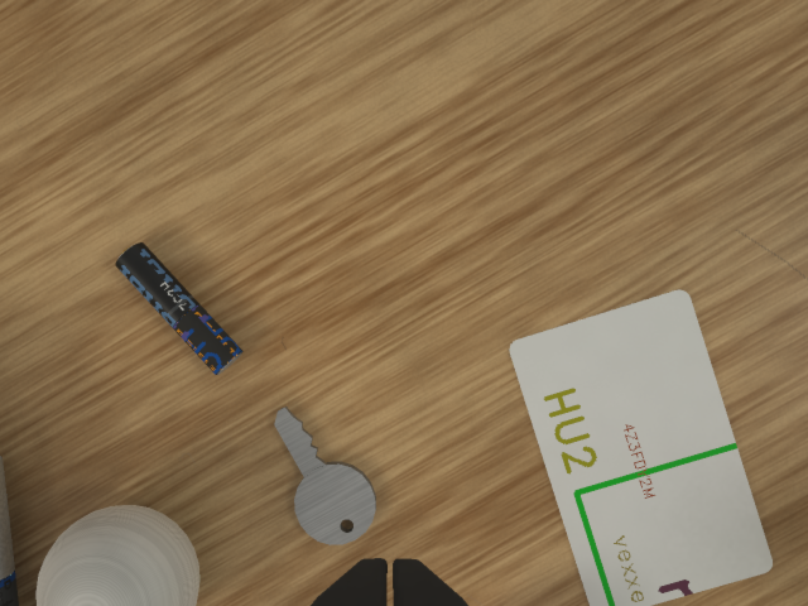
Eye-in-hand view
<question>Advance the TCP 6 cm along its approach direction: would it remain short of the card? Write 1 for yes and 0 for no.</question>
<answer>1</answer>
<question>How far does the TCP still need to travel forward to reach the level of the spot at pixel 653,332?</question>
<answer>Roughly 8.5 cm.</answer>
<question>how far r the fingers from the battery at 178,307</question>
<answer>Close to 11.0 cm.</answer>
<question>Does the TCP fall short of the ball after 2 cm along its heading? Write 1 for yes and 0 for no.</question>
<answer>1</answer>
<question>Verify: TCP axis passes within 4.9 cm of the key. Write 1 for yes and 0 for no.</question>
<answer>1</answer>
